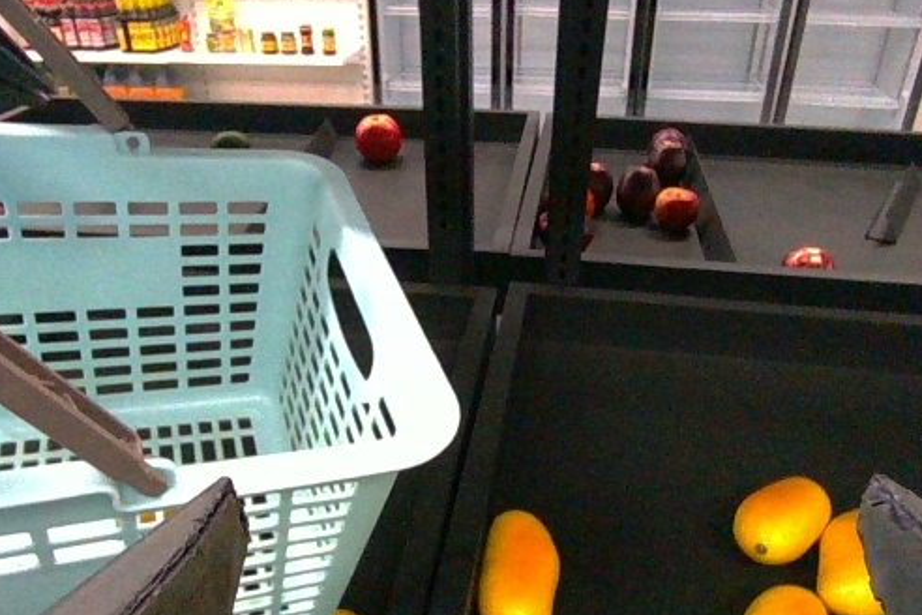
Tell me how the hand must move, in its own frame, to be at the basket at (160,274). 20.9 cm to the left, then 13.6 cm down, then 34.9 cm forward
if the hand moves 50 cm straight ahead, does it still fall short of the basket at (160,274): No
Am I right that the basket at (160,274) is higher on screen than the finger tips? Yes
